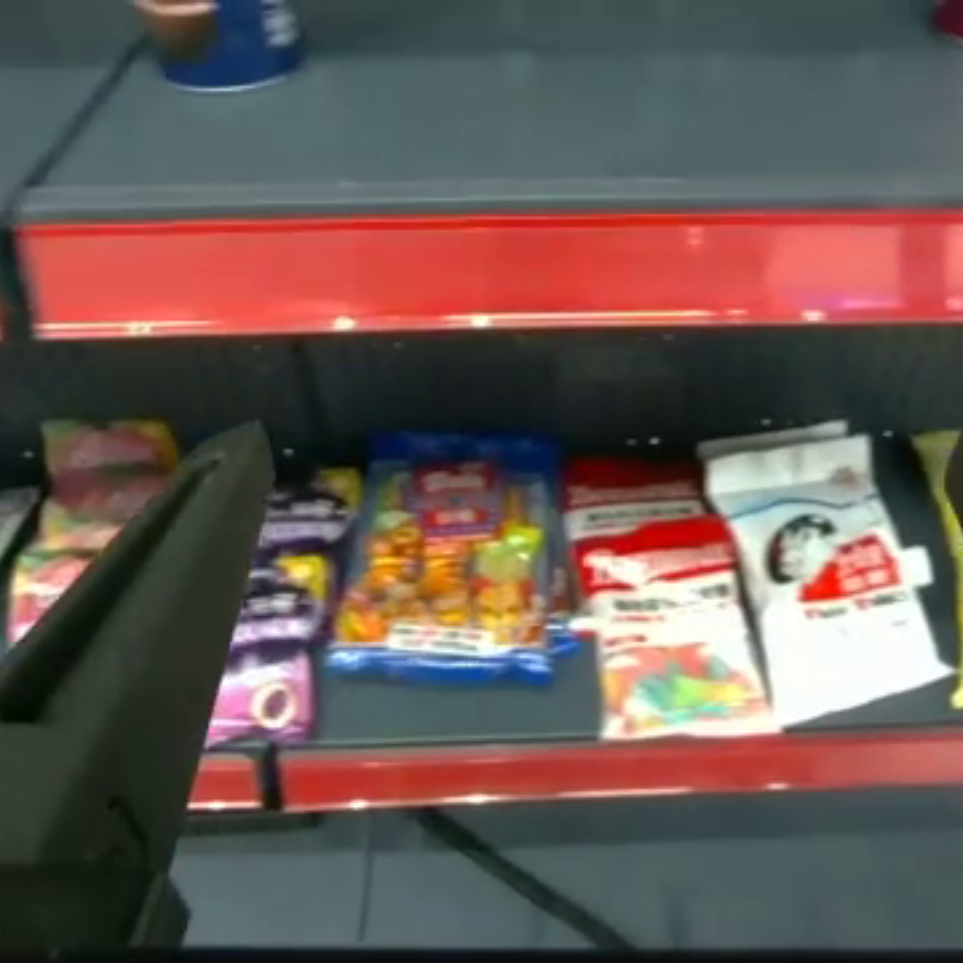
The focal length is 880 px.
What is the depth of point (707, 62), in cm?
39.6
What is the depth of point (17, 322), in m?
0.313
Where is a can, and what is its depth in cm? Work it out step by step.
Location: (226, 41)
Endpoints: (153, 45), (300, 45)
Apparent size = 300 - 153 = 147 px
True size ≈ 6.2 cm
Depth = focal length × true size / apparent size = 880 × 6.2 / 147 = 37.1 cm
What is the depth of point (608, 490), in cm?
74.7
